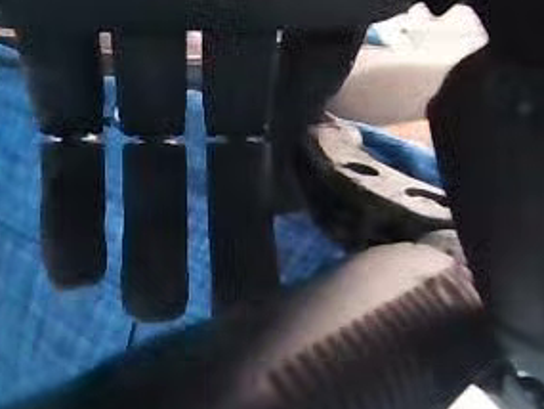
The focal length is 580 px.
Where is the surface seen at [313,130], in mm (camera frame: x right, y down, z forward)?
(9, -17, 135)

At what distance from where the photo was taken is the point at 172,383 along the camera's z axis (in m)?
0.061

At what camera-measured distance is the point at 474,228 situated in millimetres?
70

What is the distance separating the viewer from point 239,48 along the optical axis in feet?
0.354

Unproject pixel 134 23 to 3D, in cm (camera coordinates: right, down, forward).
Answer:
(-1.9, -2.4, 7.8)

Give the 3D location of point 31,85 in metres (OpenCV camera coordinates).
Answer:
(-0.051, -0.025, 0.118)

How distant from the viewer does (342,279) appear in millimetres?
78

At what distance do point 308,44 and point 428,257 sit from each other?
53 mm

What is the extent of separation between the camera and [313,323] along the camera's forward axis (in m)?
0.071

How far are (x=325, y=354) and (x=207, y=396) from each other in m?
0.016

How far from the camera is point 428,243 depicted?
0.308ft

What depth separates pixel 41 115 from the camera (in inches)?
4.90

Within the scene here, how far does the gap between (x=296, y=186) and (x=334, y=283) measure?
60 millimetres

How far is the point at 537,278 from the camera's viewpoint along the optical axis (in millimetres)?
64

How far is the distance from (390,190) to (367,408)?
5.5cm

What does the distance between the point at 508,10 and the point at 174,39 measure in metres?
0.060

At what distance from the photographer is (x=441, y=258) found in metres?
0.086
